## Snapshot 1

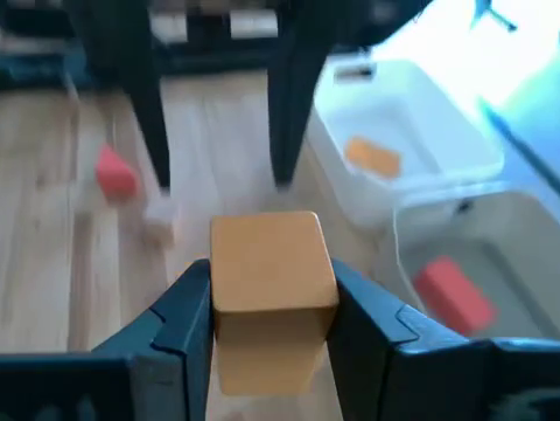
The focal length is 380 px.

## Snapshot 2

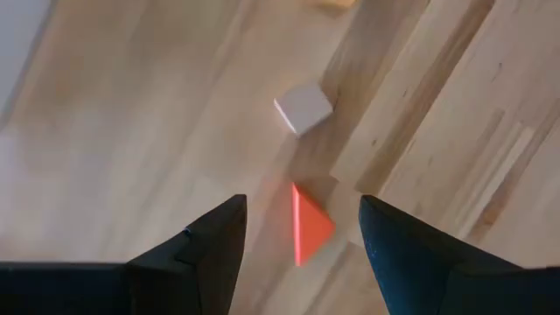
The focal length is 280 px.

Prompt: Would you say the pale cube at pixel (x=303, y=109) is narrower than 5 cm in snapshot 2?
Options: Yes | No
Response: Yes

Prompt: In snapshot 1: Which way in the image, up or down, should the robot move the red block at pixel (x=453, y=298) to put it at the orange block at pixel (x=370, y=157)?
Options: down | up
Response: up

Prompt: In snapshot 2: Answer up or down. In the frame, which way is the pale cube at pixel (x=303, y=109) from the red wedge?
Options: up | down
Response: up

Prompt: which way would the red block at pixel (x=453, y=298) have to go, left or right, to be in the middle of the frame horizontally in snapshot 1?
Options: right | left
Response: left

